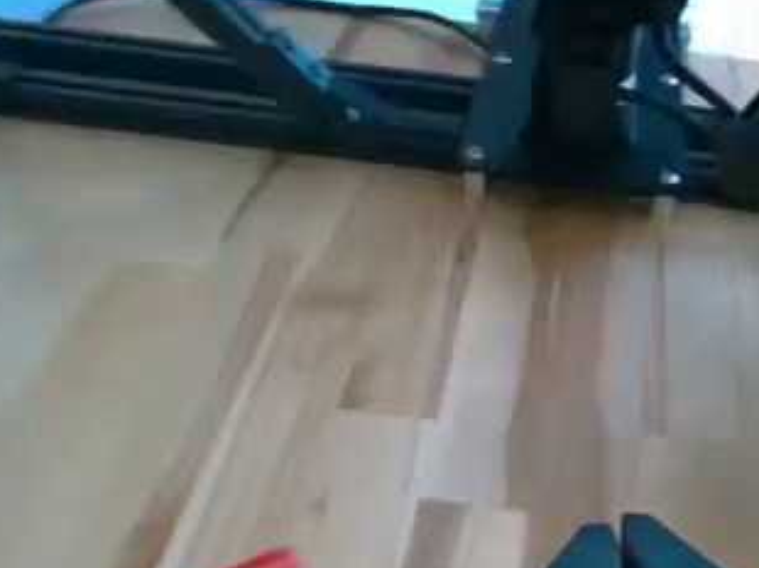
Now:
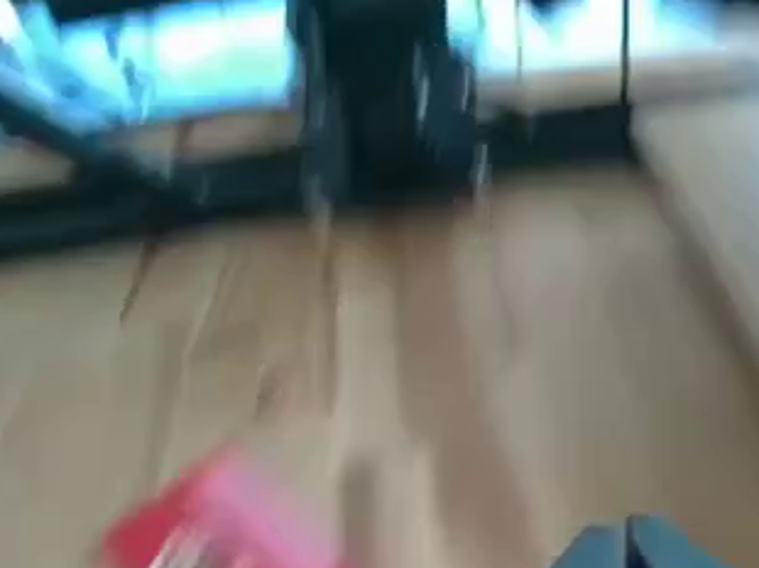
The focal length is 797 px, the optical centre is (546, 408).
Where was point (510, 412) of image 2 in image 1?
[635, 491]
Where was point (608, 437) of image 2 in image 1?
[745, 563]
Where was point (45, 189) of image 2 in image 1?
[188, 53]
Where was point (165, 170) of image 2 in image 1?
[322, 67]
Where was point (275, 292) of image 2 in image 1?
[401, 252]
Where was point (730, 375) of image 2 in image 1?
out of view
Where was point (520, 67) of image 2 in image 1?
[735, 67]
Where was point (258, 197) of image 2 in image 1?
[412, 134]
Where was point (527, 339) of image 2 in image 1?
[675, 403]
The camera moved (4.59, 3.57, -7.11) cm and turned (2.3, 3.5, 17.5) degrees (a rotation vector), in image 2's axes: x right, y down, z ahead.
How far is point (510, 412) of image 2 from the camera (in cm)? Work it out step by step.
Same point in image 1: (635, 491)
Lens distortion: small
With the camera's turn undone = (635, 491) rotated by (-2.3, -3.5, -17.5) degrees = (613, 499)
Shift in x = 613 - 510 = 103 px
Pixels from centre = 613 - 546 = 67 px
Depth = (focal length * move right - pixels from centre * move ahead) / shift = (797 * 4.59 - 67 * (-7.11)) / 103 = (3658.23 - (-476.37)) / 103 = 4134.6 / 103 = 40.1 cm
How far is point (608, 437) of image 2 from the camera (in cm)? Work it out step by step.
Same point in image 1: (745, 563)
Lens distortion: small
With the camera's turn undone = (745, 563) rotated by (-2.3, -3.5, -17.5) degrees = (738, 534)
Shift in x = 738 - 608 = 130 px
Pixels from centre = 738 - 546 = 192 px
Depth = (focal length * move right - pixels from centre * move ahead) / shift = (797 * 4.59 - 192 * (-7.11)) / 130 = (3658.23 - (-1365.12)) / 130 = 5023.35 / 130 = 38.6 cm
